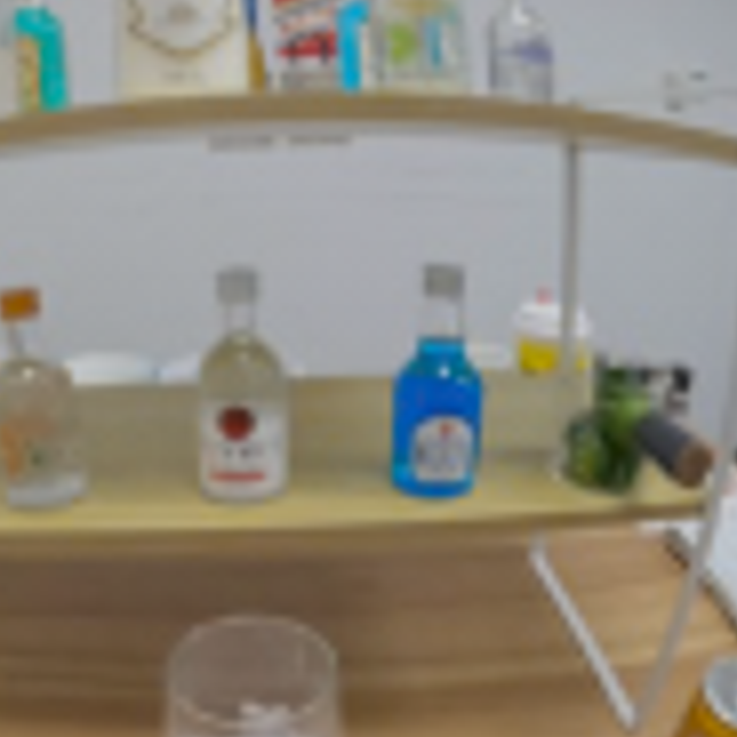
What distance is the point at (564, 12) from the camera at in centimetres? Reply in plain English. Approximately 199.3 cm.
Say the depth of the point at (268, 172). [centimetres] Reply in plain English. The depth is 198.8 cm.
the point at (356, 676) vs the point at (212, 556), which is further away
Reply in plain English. The point at (212, 556) is the farther one.
